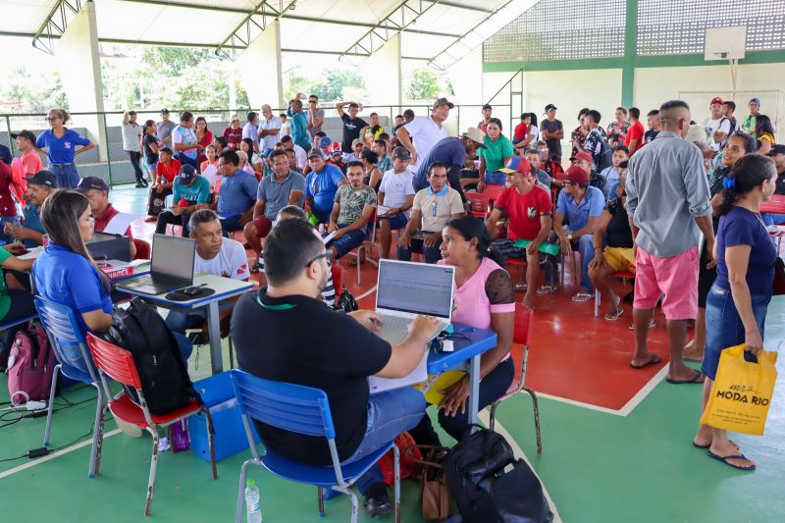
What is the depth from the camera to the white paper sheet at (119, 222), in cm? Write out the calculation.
Edge pixels: (102, 231), (136, 217)
True span across the line of sight ≈ 26.5 cm
Span in pixels = sqrt((136 - 102)^2 + (231 - 217)^2) = 37 px
Focal length ≈ 670 px
Depth = focal length * true span / span in pixels = 670 * 26.5 / 37 = 479.9 cm
